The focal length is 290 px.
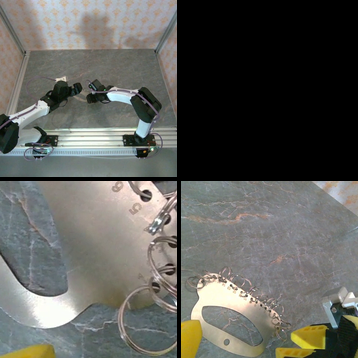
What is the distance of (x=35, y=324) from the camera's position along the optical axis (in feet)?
0.401

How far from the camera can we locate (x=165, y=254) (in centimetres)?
9.9

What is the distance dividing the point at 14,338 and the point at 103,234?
57 millimetres

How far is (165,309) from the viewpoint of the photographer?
0.102 m

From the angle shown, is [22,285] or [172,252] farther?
[22,285]

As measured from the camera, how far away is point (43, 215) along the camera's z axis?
11.7 cm

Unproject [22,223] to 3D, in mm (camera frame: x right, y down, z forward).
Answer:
(-26, -19, 120)

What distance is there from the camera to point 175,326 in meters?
0.102

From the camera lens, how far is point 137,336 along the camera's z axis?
10.7cm

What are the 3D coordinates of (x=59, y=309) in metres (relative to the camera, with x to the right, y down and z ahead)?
(-0.011, 0.015, 0.117)

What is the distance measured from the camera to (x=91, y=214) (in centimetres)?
10.8

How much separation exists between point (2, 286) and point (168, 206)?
2.93 inches

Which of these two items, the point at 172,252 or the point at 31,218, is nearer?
the point at 172,252

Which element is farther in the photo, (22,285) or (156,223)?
(22,285)

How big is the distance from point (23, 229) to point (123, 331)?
0.183 feet

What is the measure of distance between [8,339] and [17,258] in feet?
0.111

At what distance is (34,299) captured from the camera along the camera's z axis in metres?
0.121

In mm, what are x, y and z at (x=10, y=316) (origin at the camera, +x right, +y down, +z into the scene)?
(-32, 19, 126)

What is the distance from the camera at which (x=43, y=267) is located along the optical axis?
0.119 metres

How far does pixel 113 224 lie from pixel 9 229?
4.5 centimetres
